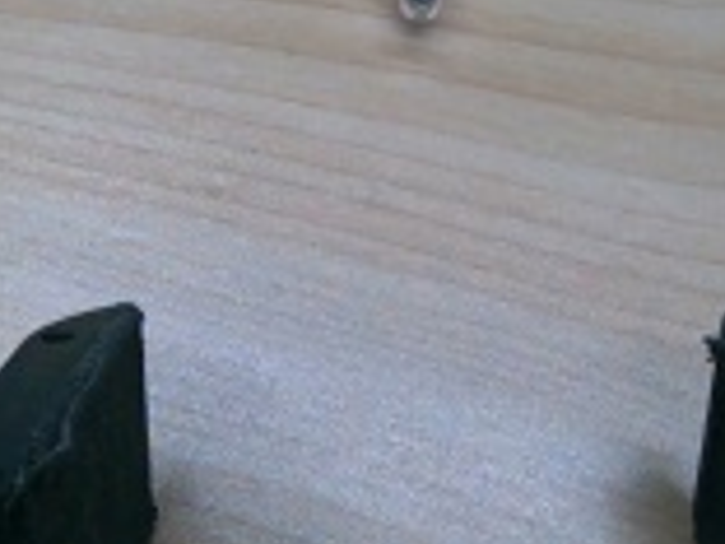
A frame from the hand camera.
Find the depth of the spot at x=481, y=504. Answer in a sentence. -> The camera is separated from the spot at x=481, y=504 by 10.5 cm.
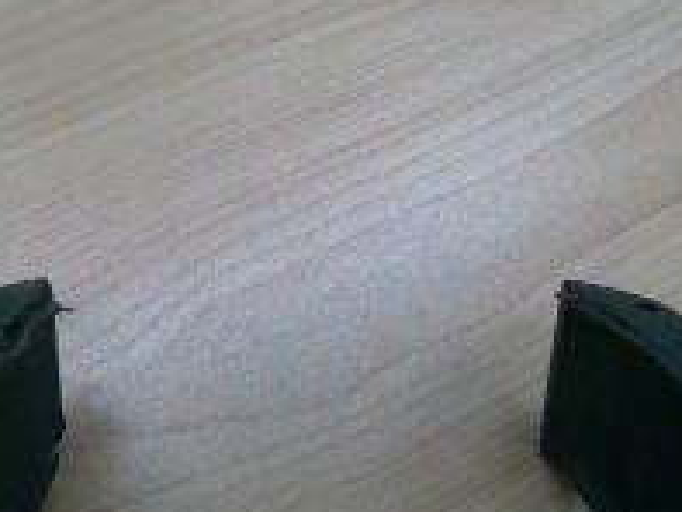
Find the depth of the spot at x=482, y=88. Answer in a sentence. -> The camera is separated from the spot at x=482, y=88 by 14.5 cm.
